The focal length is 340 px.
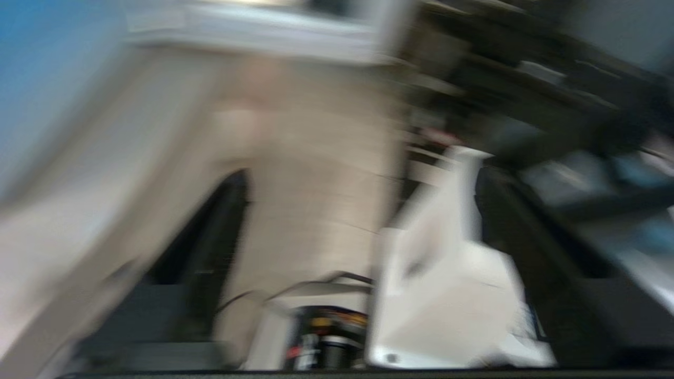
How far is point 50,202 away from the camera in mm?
412

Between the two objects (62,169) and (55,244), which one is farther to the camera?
(62,169)

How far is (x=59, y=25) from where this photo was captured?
0.51m

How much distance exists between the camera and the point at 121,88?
522 millimetres

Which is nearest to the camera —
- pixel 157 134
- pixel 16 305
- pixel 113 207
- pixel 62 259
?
pixel 16 305

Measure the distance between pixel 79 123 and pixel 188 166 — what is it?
0.494 ft

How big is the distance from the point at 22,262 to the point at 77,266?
0.05 meters

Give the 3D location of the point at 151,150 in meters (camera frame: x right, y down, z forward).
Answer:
(-0.266, -0.061, 0.490)

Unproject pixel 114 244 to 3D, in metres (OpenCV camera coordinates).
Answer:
(-0.268, 0.061, 0.410)

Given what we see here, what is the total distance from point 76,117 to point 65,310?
9.45 inches

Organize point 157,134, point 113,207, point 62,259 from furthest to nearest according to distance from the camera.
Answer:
point 157,134, point 113,207, point 62,259

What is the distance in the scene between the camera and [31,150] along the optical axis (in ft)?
1.29

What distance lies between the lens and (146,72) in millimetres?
560

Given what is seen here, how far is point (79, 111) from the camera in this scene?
1.446ft

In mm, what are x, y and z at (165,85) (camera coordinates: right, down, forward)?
(-283, -180, 564)

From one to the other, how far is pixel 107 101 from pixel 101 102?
0.071 feet

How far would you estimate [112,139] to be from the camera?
0.48 m

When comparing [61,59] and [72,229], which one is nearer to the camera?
[72,229]

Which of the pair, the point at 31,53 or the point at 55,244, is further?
the point at 31,53

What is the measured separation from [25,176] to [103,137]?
0.12 metres

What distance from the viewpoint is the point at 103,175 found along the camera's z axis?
1.478ft

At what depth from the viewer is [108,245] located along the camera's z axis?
40.1 centimetres

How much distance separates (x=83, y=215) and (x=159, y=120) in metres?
0.18
